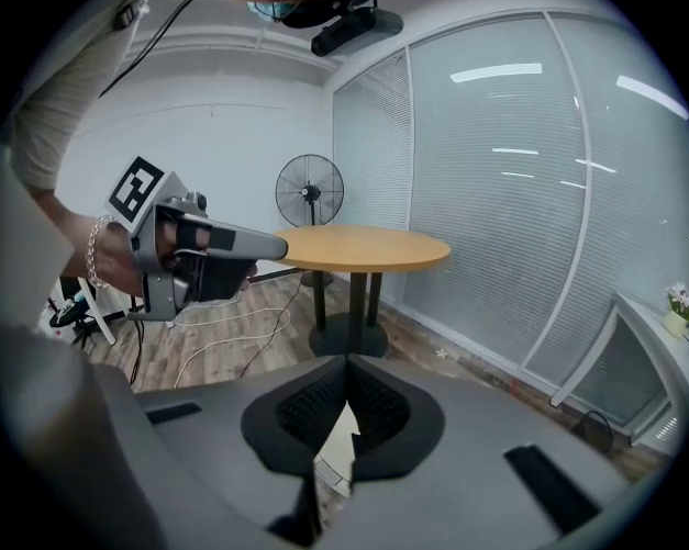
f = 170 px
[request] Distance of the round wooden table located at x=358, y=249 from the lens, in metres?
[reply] About 0.57 meters from the camera.
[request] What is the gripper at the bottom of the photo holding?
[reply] The gripper isn't holding anything.
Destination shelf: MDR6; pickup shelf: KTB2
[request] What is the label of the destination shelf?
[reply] MDR6
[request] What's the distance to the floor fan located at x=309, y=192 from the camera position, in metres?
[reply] Looks like 1.57 meters.
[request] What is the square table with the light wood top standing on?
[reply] The table is round, not square; it stands on the wood-look floor.
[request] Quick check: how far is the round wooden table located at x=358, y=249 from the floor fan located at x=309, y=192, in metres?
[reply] Looks like 1.31 meters.
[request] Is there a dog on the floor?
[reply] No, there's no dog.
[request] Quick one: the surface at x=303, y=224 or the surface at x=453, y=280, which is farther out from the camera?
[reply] I'd go with the surface at x=303, y=224.
